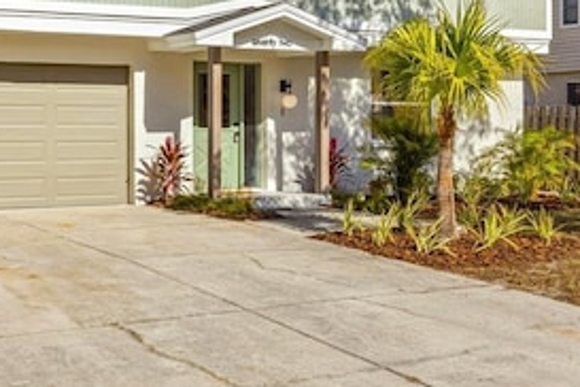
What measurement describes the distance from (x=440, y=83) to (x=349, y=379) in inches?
206

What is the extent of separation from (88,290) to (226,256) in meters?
2.18

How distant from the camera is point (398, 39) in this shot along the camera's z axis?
10912mm

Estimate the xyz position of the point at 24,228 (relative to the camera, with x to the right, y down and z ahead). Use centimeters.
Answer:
(-332, 44, 1191)

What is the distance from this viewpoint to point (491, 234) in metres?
10.8

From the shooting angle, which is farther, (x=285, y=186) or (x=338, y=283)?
(x=285, y=186)

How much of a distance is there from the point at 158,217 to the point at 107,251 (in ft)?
10.3

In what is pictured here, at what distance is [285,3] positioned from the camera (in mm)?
15057

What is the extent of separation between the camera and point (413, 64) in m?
10.8

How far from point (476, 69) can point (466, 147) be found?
7.45m

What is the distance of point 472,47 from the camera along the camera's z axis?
10.8 meters

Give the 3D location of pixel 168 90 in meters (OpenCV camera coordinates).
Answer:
(-1.93, -1.64, 15.25)

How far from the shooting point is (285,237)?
38.2 feet

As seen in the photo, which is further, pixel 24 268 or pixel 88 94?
pixel 88 94

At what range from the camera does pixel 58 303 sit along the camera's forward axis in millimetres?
7729

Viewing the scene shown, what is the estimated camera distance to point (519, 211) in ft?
47.7

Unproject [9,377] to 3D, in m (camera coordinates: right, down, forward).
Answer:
(-1.68, 1.10, 5.73)

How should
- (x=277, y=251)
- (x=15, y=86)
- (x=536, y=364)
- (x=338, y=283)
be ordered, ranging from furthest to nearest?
(x=15, y=86) > (x=277, y=251) > (x=338, y=283) > (x=536, y=364)

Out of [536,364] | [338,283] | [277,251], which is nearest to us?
[536,364]

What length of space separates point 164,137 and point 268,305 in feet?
25.0

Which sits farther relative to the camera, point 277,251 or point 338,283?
point 277,251

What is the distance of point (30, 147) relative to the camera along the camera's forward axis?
46.7 ft

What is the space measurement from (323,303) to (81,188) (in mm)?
7436
